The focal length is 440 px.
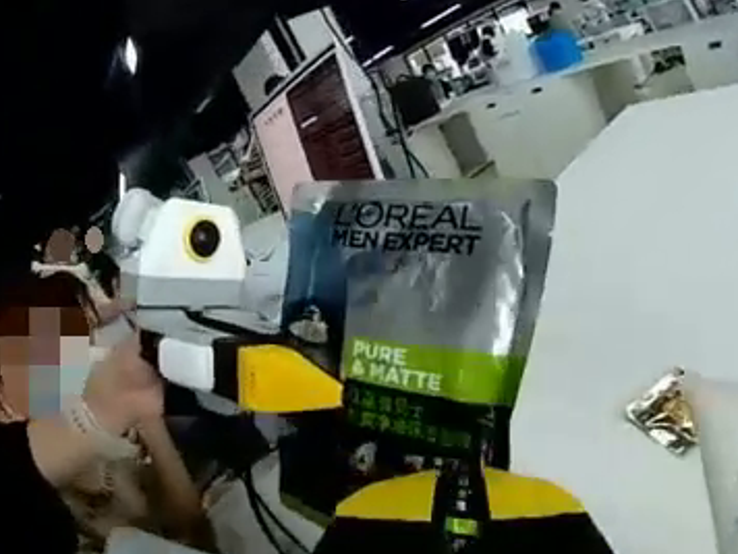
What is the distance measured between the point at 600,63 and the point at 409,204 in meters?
2.526

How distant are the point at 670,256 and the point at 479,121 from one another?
2.861 meters

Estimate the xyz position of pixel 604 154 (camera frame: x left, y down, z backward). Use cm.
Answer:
(-43.5, -23.6, -71.3)

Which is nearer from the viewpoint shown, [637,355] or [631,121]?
[637,355]

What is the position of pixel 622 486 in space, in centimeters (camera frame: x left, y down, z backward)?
(-15.0, 13.3, -21.4)

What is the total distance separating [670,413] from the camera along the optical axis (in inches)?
9.15

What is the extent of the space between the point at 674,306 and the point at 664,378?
8.8 cm

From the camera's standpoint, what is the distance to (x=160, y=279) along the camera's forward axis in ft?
0.760

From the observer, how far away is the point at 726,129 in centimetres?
51.7

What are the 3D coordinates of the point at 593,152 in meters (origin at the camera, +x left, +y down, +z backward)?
(-0.434, -0.251, -0.752)

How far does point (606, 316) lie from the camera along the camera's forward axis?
36.0cm

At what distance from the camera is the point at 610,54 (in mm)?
2063

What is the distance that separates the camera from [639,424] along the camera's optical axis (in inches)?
9.59

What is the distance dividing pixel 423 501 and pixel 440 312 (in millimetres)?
75

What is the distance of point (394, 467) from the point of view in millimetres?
160

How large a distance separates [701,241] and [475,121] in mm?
2886

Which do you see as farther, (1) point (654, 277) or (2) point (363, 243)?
(1) point (654, 277)

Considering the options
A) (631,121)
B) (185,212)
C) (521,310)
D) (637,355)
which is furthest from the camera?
(631,121)

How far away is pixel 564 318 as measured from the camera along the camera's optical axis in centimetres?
39.5

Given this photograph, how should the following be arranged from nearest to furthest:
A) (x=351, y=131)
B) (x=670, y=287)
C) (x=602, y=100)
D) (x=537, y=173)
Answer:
(x=670, y=287), (x=351, y=131), (x=602, y=100), (x=537, y=173)

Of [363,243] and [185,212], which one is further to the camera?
[185,212]

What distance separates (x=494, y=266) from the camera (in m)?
0.145

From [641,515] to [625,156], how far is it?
658mm
